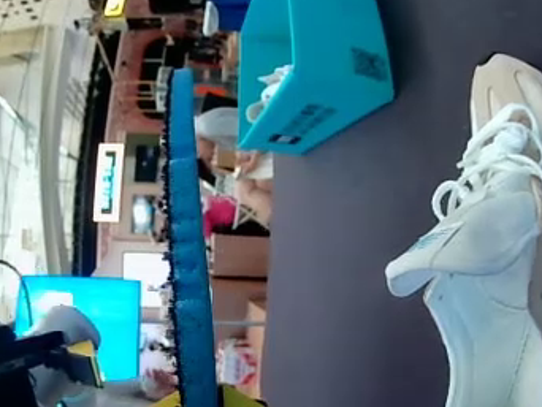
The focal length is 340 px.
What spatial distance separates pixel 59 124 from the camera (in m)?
5.22

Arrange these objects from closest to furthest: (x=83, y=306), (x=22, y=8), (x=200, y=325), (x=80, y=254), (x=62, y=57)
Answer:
(x=200, y=325) < (x=83, y=306) < (x=22, y=8) < (x=62, y=57) < (x=80, y=254)

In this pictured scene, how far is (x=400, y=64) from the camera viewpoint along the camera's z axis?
38.7cm

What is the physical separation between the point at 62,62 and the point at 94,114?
143.6 cm

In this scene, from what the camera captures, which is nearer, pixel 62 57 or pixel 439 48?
pixel 439 48

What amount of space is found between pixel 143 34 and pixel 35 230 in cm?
449.4

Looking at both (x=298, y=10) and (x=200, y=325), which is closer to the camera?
(x=200, y=325)

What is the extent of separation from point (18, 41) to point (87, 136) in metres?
2.60

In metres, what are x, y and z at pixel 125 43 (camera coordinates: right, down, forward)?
(-2.806, -3.512, 5.996)

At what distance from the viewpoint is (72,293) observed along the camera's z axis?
4.290 ft

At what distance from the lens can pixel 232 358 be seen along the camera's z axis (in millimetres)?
2166

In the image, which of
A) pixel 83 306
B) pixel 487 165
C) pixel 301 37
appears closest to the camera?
pixel 487 165

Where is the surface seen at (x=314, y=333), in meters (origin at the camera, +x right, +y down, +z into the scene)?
(0.088, 0.240, 0.594)

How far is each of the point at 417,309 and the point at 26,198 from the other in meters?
6.55

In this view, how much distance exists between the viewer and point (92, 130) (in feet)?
20.27

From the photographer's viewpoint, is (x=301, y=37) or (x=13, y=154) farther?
(x=13, y=154)

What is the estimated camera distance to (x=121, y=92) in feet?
20.36

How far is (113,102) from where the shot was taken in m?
6.19

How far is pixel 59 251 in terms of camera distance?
17.144 ft

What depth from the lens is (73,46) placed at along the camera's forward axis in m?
5.41

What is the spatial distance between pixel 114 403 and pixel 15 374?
3.638 ft

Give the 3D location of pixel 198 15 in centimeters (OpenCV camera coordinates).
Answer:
(-107.2, -337.2, 512.4)

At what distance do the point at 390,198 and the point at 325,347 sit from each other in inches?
11.37
